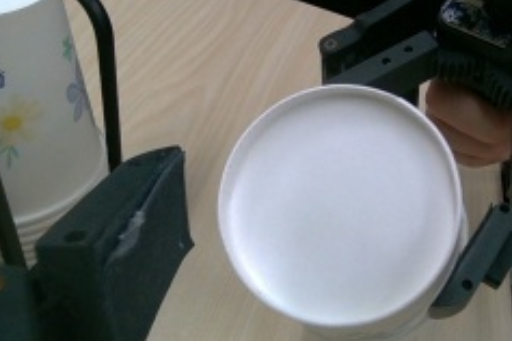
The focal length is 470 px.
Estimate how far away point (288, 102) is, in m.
0.108
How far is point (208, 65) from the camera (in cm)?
37.6
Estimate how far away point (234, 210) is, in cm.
10.5
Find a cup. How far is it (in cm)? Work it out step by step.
Pixel: (342, 210)
Edges: (234, 147), (452, 267)
Apparent span = √((452 − 234)² + (267 − 147)²) = 249 px
Actual span ≈ 5.3 cm
Distance = focal length × actual span / apparent span = 470 × 5.3 / 249 = 10.0 cm
